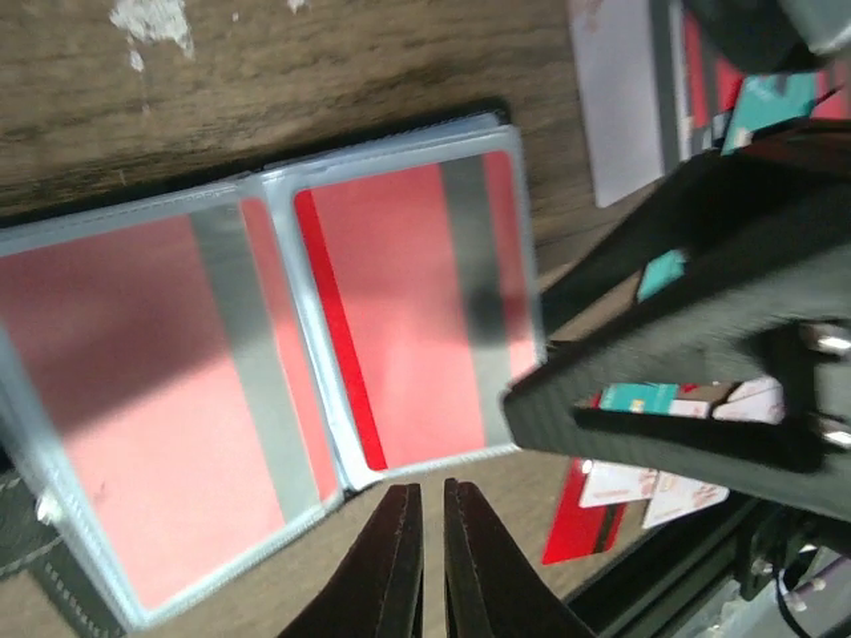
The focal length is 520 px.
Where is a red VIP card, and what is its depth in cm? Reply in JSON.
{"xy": [415, 249], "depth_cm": 13.3}
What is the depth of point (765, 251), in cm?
9.2
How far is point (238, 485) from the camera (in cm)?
12.8
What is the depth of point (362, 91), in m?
0.135
